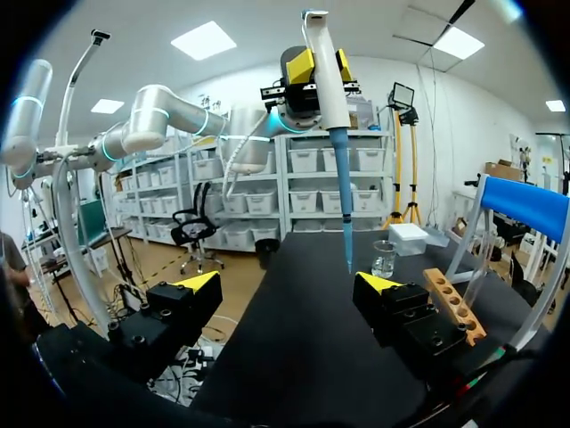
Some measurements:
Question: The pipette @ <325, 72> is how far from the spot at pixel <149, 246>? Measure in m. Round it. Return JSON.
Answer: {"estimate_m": 3.4}

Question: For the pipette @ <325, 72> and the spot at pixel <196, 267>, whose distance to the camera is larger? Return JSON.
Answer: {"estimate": "spot at pixel <196, 267>"}

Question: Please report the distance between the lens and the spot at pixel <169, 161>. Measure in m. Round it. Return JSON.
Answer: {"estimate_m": 2.5}

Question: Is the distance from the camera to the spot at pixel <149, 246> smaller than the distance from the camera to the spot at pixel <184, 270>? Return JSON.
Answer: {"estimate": false}

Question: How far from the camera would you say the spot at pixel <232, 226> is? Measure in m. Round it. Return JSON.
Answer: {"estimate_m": 2.3}

